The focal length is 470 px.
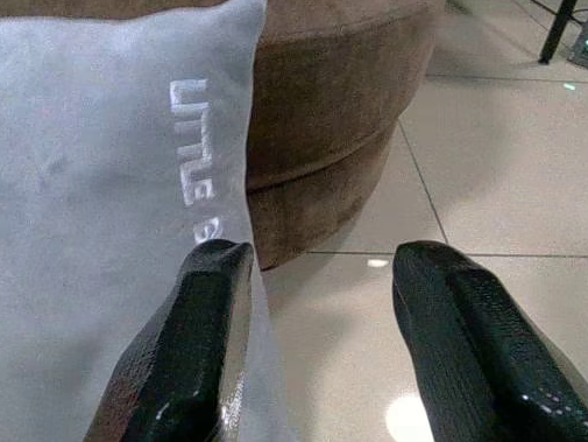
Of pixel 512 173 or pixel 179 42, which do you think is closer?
pixel 179 42

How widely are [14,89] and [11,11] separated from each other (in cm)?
9.8

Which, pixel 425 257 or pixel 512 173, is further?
pixel 512 173

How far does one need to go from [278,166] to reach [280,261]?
18.4 cm

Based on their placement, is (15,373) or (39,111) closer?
(39,111)

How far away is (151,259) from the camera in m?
0.286

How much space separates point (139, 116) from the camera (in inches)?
10.38

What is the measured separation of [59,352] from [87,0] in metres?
0.234

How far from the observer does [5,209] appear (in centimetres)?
25.9

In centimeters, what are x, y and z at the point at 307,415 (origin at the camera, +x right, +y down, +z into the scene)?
(1.4, 20.7, 50.4)

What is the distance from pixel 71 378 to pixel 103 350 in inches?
1.18

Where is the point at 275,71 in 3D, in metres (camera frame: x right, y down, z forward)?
(-0.015, -0.117, 0.369)

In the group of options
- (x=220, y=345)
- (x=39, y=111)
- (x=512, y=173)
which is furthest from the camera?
(x=512, y=173)

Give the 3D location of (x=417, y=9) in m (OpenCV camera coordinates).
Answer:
(0.119, -0.205, 0.455)

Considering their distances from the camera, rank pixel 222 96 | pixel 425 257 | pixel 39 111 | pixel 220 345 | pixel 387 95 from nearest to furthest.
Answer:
pixel 220 345, pixel 425 257, pixel 39 111, pixel 222 96, pixel 387 95

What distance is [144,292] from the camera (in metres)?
0.290

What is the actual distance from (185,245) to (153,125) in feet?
0.249

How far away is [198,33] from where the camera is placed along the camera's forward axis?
27.9 cm

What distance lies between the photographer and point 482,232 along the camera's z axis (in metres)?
0.735

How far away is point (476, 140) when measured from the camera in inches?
35.29

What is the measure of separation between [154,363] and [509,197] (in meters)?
0.827

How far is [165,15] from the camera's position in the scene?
28.4 centimetres

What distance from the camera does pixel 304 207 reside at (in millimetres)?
527
